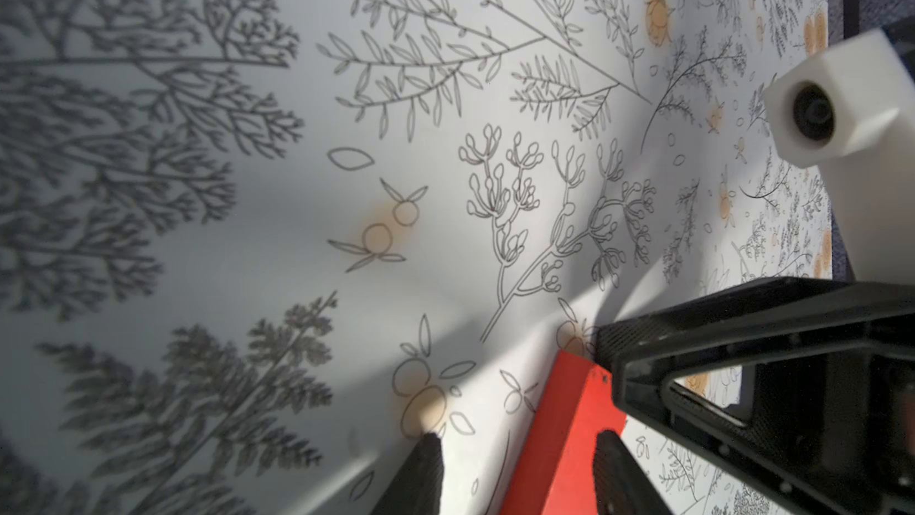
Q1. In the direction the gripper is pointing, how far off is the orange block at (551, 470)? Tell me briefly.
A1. To be level with the orange block at (551, 470), the gripper must still advance 0.007 m.

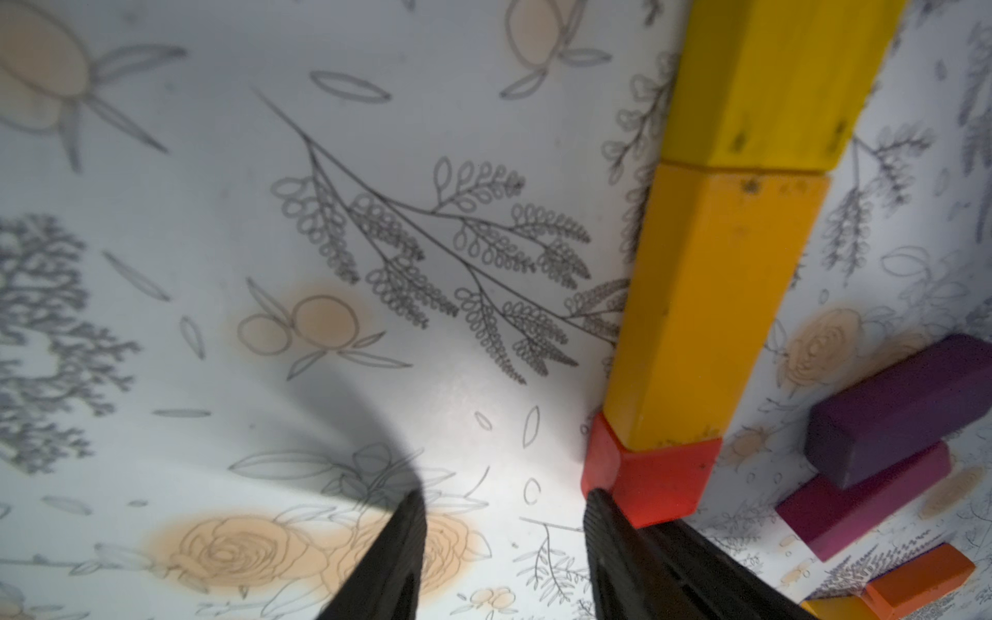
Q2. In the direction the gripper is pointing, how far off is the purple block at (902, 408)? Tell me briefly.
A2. To be level with the purple block at (902, 408), the gripper must still advance 0.023 m.

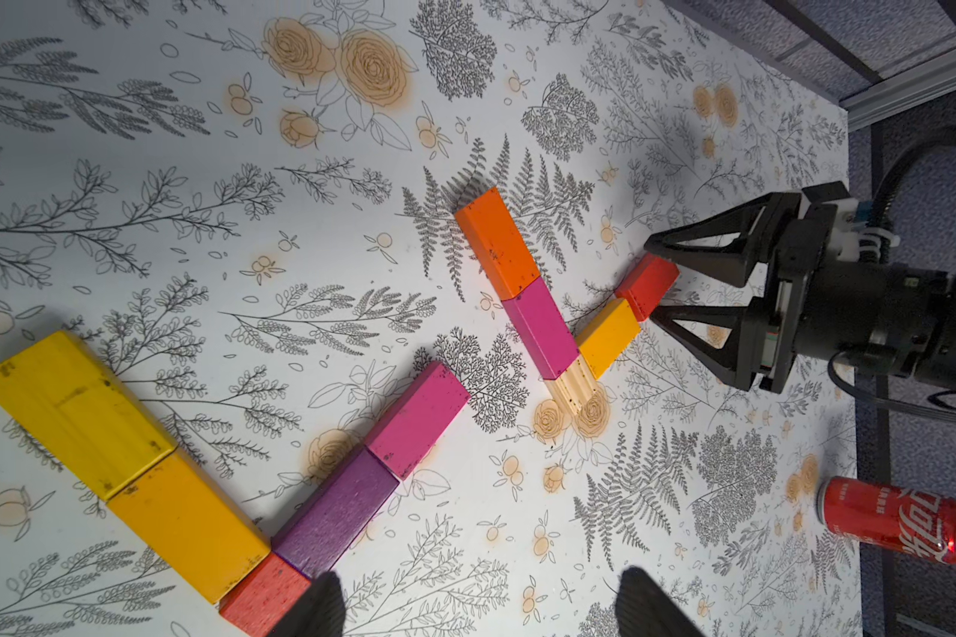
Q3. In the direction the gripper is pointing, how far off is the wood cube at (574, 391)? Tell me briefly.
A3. To be level with the wood cube at (574, 391), the gripper must still advance 0.182 m.

